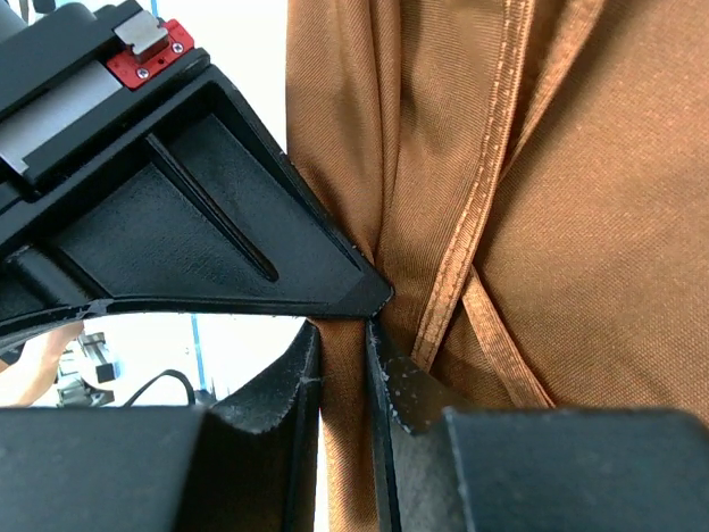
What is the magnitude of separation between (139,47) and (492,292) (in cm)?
10.0

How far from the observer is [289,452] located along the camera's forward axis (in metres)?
0.082

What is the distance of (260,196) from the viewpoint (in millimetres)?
120

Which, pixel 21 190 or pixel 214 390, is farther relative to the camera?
pixel 214 390

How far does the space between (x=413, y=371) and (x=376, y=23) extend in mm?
91

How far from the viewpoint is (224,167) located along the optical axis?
4.60 inches

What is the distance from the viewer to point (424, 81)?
0.118m

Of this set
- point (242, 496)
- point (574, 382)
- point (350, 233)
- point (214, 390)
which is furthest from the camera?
point (214, 390)

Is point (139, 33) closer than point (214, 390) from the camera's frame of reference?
Yes

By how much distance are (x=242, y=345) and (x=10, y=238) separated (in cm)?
17.5

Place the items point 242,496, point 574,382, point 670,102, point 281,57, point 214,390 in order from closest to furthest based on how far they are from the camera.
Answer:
point 242,496 → point 670,102 → point 574,382 → point 281,57 → point 214,390

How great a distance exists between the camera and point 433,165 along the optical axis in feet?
0.393

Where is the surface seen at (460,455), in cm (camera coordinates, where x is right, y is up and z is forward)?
(0.9, -1.6, 3.7)

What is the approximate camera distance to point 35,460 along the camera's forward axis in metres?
0.031

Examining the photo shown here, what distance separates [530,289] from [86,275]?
4.10 inches

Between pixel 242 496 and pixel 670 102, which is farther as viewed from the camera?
pixel 670 102

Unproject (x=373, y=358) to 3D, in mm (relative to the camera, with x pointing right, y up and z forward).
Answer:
(5, -25, 119)

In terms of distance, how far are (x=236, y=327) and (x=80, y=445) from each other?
23.4 cm

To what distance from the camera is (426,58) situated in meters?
0.116

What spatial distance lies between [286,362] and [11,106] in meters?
0.078

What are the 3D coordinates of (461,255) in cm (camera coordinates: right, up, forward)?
(2.7, 0.3, 11.3)

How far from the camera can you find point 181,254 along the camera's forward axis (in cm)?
11.2

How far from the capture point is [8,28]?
10.0 centimetres
